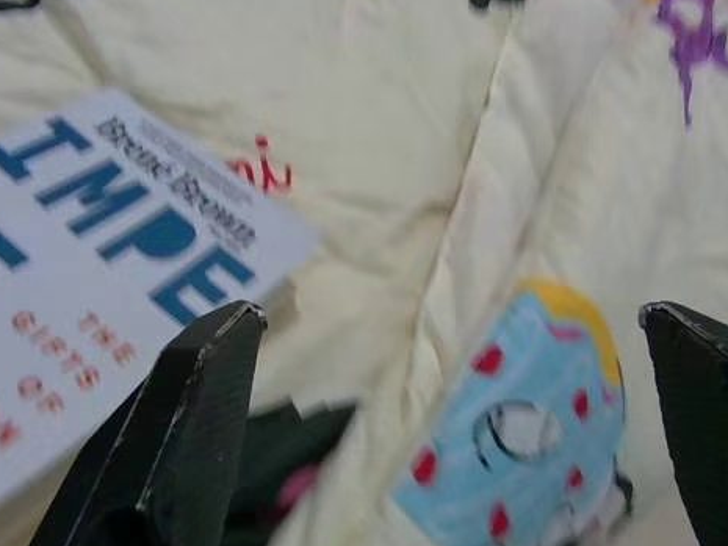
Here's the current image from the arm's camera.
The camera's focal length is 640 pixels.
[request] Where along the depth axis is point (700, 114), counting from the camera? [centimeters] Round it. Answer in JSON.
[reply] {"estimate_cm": 49}
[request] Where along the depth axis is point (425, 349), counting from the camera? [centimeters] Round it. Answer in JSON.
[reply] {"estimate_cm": 36}
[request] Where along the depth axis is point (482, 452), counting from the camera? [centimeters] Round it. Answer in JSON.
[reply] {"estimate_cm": 27}
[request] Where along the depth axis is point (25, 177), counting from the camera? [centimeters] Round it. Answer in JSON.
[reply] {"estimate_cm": 31}
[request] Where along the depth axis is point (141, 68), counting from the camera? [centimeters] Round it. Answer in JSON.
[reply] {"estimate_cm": 37}
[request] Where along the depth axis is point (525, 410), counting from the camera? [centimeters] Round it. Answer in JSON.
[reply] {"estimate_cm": 29}
